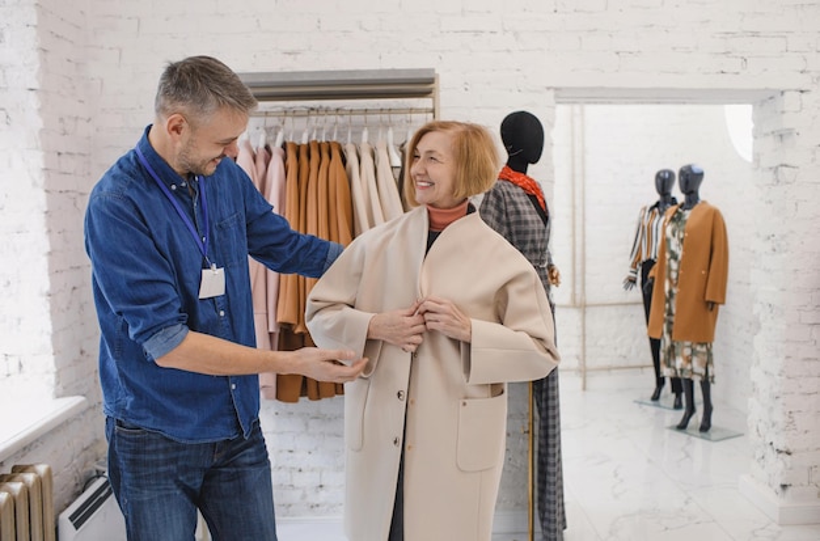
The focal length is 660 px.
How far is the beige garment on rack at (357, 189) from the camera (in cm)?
278.3
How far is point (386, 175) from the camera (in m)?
2.79
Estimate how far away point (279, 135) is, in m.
2.88
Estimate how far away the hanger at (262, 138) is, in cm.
288.5
